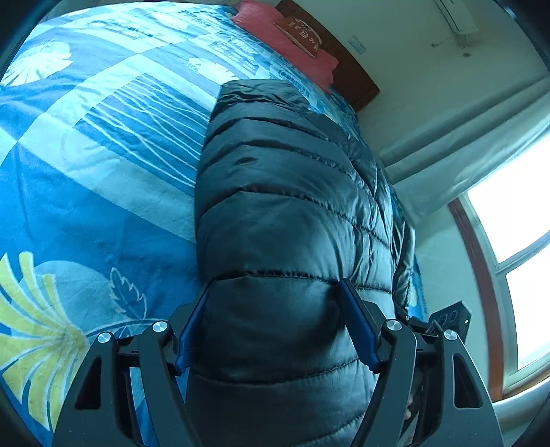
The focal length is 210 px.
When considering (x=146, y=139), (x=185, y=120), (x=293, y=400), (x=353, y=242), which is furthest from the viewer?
(x=185, y=120)

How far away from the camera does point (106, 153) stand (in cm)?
12.6

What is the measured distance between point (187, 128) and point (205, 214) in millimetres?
151

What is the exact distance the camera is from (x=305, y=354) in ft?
0.280

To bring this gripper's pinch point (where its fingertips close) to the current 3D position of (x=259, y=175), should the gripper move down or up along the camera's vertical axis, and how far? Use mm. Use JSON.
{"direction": "up", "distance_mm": 66}

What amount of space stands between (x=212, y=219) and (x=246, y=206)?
0.022 meters

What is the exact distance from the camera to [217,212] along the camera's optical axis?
11.5cm

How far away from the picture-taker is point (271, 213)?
0.110 metres

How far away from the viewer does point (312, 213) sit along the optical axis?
117 millimetres

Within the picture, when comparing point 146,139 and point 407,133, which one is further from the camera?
point 407,133

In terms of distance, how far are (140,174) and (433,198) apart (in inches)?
39.72

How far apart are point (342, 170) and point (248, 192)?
0.080 meters

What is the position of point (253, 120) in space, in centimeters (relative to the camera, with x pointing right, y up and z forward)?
(-1.9, 8.5, 14.7)

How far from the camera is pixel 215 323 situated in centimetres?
8.8

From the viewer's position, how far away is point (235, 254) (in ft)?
0.326

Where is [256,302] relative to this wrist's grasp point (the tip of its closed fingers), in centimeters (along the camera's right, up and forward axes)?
(-0.9, 0.3, -4.1)

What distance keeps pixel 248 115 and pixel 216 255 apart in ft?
0.379

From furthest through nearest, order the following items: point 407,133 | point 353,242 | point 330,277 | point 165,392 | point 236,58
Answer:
point 407,133 > point 236,58 > point 353,242 > point 330,277 > point 165,392

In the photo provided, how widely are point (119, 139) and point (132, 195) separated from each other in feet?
0.201

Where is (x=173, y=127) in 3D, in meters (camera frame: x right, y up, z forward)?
(-0.115, 0.113, 0.192)

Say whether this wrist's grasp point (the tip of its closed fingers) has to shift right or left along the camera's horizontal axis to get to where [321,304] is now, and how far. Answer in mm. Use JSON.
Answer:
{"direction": "right", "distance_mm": 22}

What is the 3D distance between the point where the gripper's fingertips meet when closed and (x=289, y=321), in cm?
4.2

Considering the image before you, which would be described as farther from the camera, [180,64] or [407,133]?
[407,133]

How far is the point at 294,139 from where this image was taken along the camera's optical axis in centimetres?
14.5

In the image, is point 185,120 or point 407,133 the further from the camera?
point 407,133

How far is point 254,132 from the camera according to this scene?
0.454ft

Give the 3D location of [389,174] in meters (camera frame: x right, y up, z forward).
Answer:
(0.581, 0.291, 0.962)
